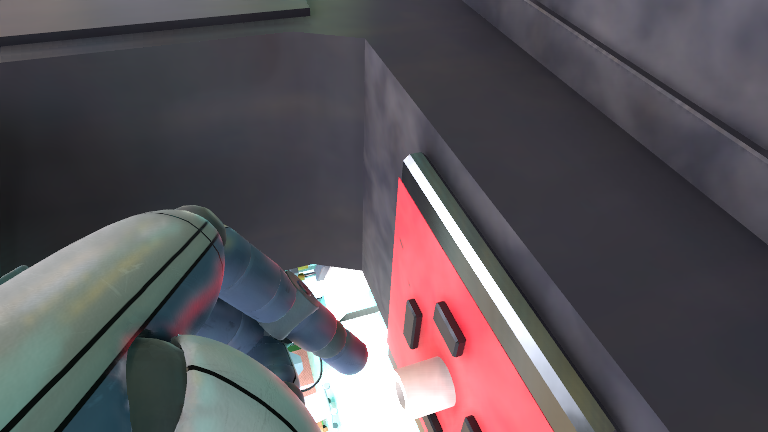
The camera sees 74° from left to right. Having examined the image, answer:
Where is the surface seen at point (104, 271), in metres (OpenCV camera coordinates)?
(-0.045, 0.009, 0.083)

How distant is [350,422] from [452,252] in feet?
26.527

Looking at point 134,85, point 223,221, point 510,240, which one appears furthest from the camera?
point 223,221

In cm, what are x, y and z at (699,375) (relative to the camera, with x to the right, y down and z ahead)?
(8.6, 4.3, 13.9)

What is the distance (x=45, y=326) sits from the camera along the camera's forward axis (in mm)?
67

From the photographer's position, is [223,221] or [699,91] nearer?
[699,91]

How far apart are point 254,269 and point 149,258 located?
0.048 meters

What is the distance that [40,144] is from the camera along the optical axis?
11.33 inches

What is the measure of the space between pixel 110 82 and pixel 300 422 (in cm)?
25.9

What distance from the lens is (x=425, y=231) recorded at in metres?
0.227

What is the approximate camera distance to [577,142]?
0.725ft

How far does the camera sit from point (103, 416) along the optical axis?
0.209 feet

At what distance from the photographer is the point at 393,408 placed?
464.3 centimetres

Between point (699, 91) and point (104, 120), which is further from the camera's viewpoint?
point (104, 120)

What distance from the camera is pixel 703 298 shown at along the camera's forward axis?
159 millimetres

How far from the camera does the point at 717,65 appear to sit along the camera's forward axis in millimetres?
188

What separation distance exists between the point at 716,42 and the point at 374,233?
0.231 meters

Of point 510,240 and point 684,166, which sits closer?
point 510,240

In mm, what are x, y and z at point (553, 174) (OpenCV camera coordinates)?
(68, -17, 204)

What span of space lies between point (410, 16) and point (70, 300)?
287 mm

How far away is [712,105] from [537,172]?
69mm

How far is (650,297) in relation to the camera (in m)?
0.159

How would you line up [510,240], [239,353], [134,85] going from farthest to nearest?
[134,85]
[510,240]
[239,353]
